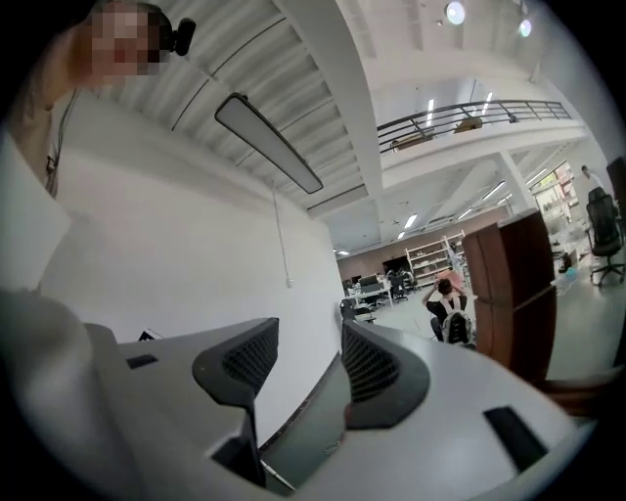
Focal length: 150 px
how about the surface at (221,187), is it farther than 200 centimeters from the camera Nope.
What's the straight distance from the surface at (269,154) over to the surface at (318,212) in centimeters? 169 centimeters.
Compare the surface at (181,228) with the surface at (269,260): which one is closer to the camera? The surface at (181,228).
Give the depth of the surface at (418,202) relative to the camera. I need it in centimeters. 325 centimeters.
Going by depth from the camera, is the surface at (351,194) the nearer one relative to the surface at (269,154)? Nope.
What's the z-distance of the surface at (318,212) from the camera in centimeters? 262 centimeters.
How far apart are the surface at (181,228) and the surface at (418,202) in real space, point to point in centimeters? 445 centimeters.
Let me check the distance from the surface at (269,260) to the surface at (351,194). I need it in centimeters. 174 centimeters.
